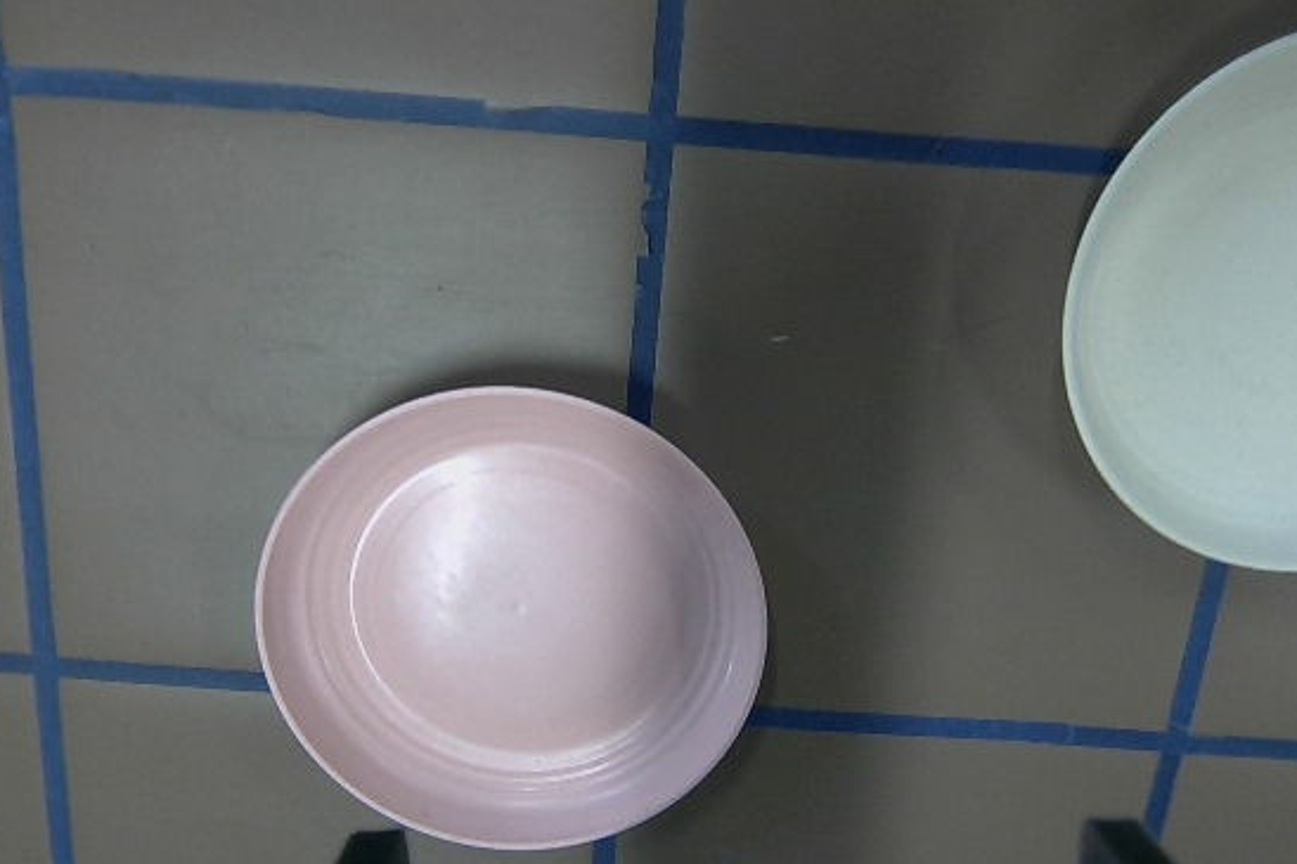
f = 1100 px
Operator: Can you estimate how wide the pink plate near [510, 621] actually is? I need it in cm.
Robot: 20.3 centimetres
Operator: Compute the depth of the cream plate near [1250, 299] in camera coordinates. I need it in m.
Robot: 0.413 metres
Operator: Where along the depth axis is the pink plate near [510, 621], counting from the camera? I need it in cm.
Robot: 45.8 centimetres
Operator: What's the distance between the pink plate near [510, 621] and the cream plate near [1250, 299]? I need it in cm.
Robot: 31.6 centimetres
